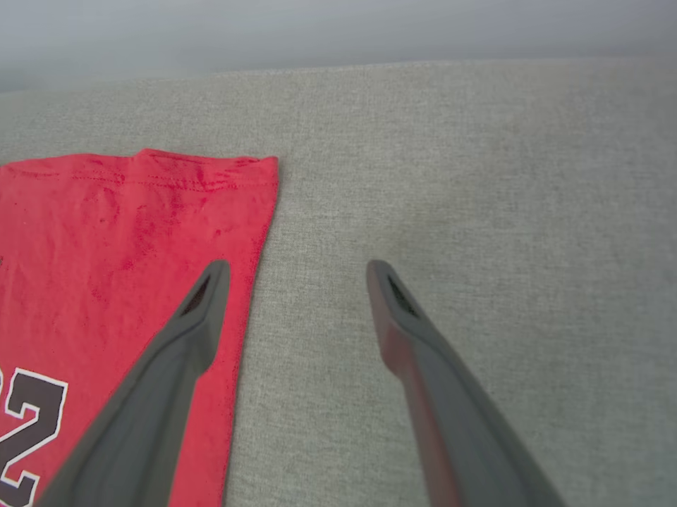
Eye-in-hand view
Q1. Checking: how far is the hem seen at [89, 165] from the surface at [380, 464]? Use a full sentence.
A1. The Euclidean distance from the hem seen at [89, 165] to the surface at [380, 464] measures 25cm.

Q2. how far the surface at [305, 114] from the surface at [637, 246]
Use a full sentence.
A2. Measured in 3D, the distance from the surface at [305, 114] to the surface at [637, 246] is 19cm.

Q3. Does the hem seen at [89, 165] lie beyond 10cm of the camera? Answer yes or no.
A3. yes

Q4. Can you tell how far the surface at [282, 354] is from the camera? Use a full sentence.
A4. From where the picture was taken, the surface at [282, 354] is about 18cm away.

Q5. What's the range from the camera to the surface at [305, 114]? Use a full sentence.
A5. The distance from the camera to the surface at [305, 114] is 22cm.

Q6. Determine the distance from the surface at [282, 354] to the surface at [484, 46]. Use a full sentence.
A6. The distance separating the surface at [282, 354] and the surface at [484, 46] is roughly 35cm.

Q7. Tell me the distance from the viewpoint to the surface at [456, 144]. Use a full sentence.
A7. The distance between the lens and the surface at [456, 144] is 21cm.

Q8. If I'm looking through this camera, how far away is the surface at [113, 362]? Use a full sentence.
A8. As far as I can tell, the surface at [113, 362] is 18cm from the camera.

